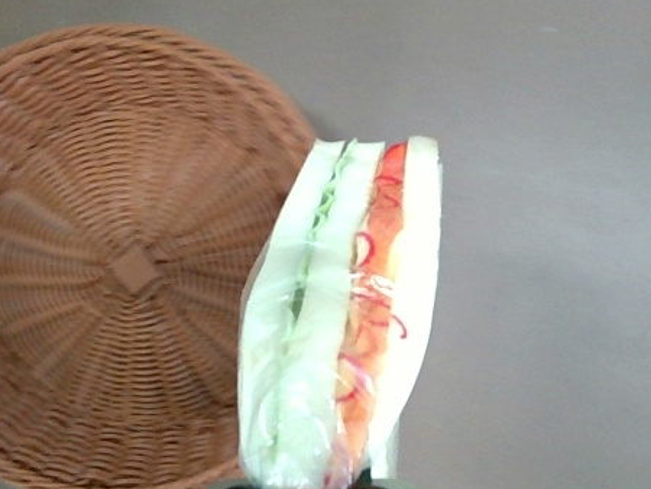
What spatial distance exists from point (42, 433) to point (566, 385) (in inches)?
13.79

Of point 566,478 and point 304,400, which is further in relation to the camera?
point 566,478

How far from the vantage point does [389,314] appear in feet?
0.474

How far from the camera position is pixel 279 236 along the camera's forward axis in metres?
0.166

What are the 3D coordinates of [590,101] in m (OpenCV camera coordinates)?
(0.174, -0.093, 0.361)

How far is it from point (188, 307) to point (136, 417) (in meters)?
0.085

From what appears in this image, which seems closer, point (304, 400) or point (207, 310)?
point (304, 400)

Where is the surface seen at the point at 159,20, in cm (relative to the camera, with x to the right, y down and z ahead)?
(-11.0, -14.9, 39.0)

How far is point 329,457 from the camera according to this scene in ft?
0.394

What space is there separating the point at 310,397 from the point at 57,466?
1.002 ft

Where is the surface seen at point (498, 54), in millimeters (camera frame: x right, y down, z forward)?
(114, -125, 367)

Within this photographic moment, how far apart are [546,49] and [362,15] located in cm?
12.3

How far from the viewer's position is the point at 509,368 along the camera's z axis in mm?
371

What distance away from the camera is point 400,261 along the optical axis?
156 millimetres

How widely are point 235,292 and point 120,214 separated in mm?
91

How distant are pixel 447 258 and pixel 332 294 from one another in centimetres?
24.1

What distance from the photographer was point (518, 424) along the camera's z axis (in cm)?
37.1

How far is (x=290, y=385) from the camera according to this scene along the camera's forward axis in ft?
0.421

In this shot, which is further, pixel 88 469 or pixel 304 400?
pixel 88 469

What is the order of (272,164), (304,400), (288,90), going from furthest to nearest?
(288,90)
(272,164)
(304,400)

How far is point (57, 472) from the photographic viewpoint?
0.357 m

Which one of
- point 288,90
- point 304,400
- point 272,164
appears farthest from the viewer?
point 288,90

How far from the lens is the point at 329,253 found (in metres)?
0.157
